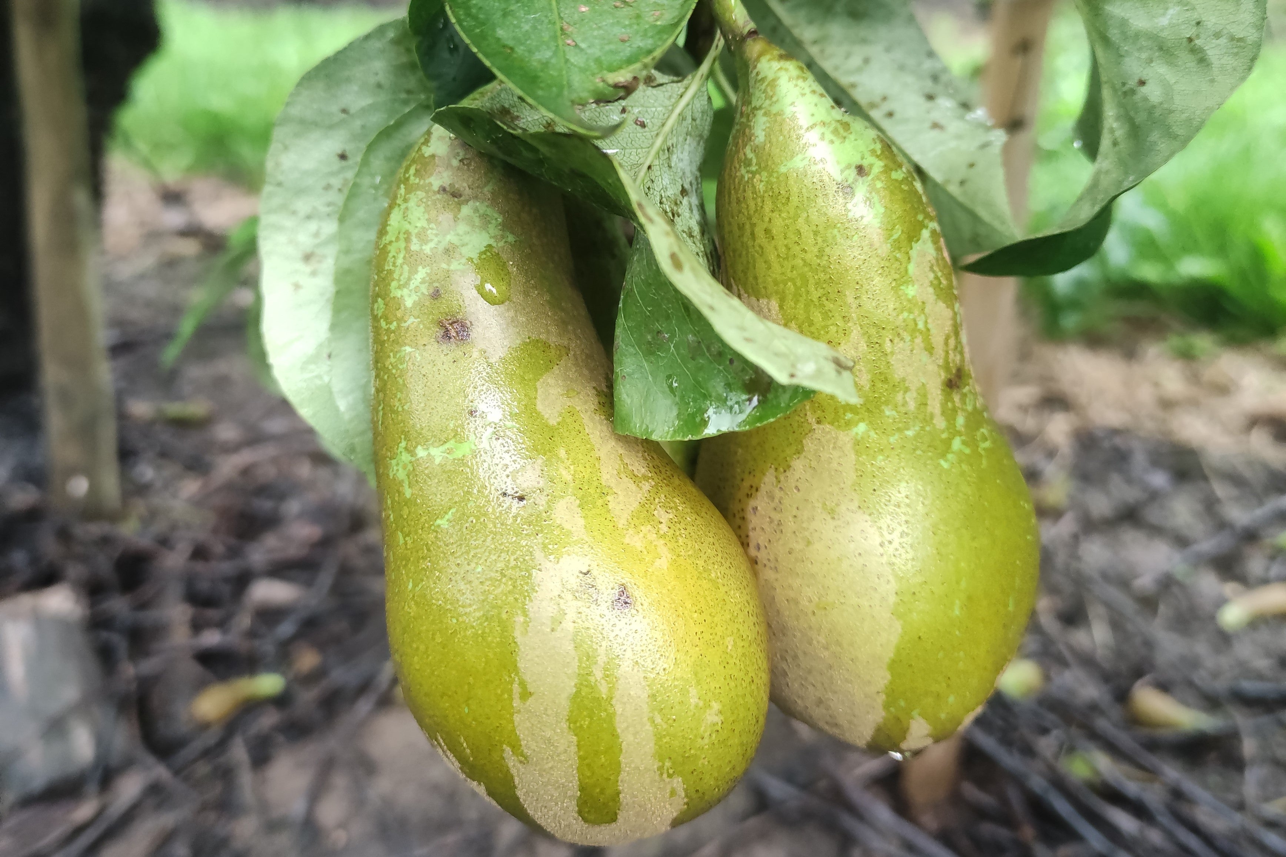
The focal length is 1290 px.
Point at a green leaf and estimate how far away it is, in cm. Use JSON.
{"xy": [314, 228], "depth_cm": 22.9}
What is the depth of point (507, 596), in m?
0.185
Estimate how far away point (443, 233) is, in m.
0.203
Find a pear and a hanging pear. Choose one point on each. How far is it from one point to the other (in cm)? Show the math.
Pear: at (542, 529), depth: about 18.7 cm
Hanging pear: at (877, 468), depth: about 20.3 cm
Gap in the image plane: about 5.2 cm
Depth gap = 20.3 - 18.7 = 1.6 cm
Distance = sqrt(gap in the image plane^2 + depth gap^2) = sqrt(5.2^2 + 1.6^2) = 5.4 cm
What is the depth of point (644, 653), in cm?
18.6
